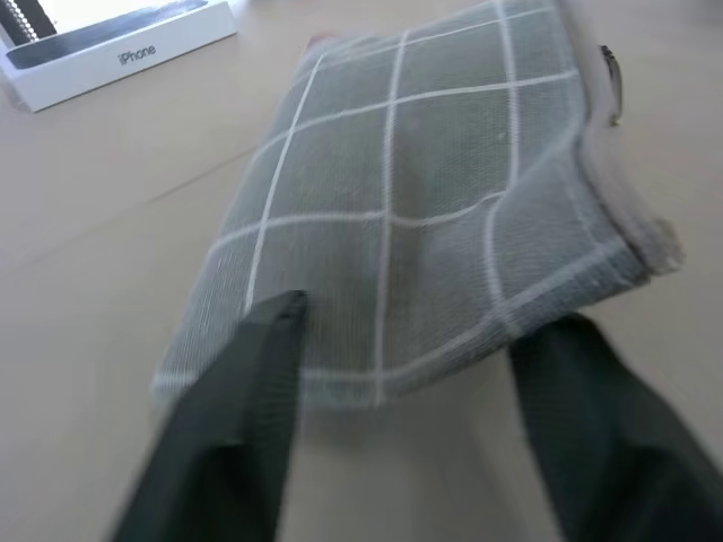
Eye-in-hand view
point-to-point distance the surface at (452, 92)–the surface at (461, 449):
0.104 metres
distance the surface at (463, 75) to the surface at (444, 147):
0.030 metres
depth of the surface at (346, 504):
0.097 metres
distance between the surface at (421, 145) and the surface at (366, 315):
0.057 metres
